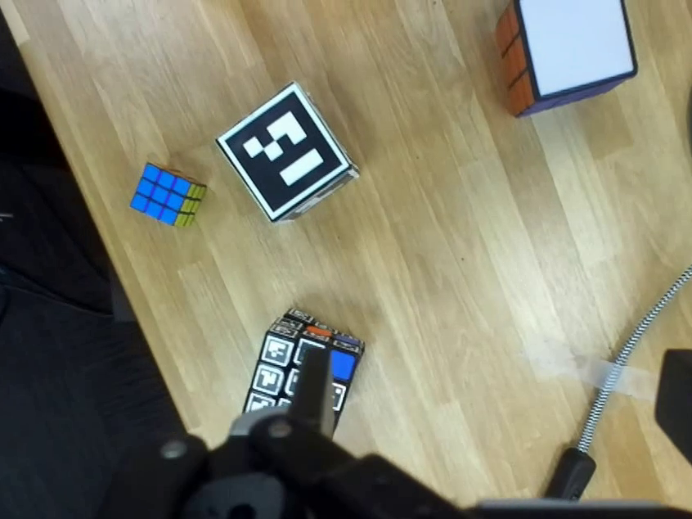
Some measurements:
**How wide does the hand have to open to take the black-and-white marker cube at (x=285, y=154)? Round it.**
Probably around 5 centimetres.

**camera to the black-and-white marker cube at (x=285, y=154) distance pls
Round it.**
Roughly 33 centimetres.

